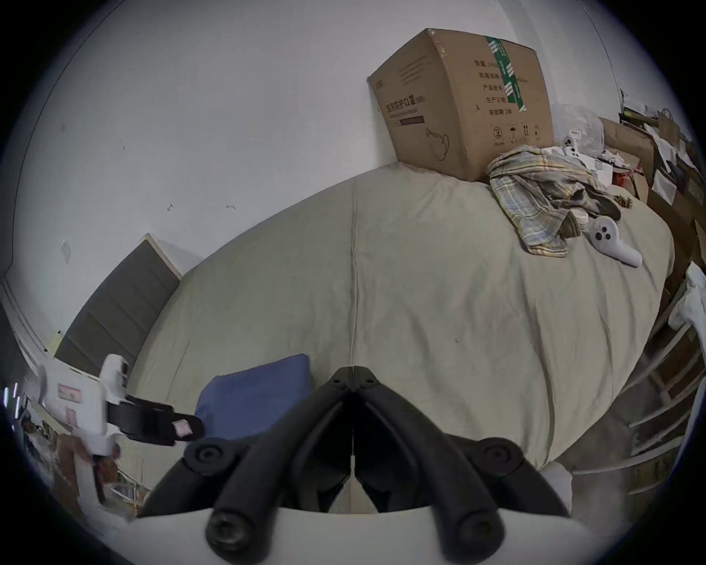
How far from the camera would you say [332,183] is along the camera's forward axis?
3.331ft

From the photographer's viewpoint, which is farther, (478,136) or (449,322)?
(478,136)

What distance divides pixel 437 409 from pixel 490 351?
0.088 m

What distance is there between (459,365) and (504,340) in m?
0.062

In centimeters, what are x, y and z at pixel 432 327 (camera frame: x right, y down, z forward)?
(10.1, 5.6, 24.9)

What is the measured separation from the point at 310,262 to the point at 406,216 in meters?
0.256

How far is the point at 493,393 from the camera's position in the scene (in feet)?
0.524

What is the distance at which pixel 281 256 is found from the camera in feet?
1.881

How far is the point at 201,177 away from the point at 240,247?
484mm

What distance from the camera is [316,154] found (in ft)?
2.990

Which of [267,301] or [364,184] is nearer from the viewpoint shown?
[267,301]

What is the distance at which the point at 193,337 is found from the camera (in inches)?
17.54

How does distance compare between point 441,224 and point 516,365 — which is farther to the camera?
point 441,224

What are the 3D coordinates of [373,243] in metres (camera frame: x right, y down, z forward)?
(0.043, -0.085, 0.441)

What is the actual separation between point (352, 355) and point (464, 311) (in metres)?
0.158

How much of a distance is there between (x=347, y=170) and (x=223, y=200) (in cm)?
68.1

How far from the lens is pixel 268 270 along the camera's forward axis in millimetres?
537

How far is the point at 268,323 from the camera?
369 millimetres

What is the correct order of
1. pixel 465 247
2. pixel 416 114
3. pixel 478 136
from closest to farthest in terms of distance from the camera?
pixel 465 247 < pixel 478 136 < pixel 416 114

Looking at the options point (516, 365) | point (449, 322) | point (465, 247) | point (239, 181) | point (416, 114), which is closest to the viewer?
point (516, 365)

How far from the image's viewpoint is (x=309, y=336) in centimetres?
31.1

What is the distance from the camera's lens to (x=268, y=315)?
39.0cm

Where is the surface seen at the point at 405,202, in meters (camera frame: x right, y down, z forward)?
(0.145, -0.222, 0.540)
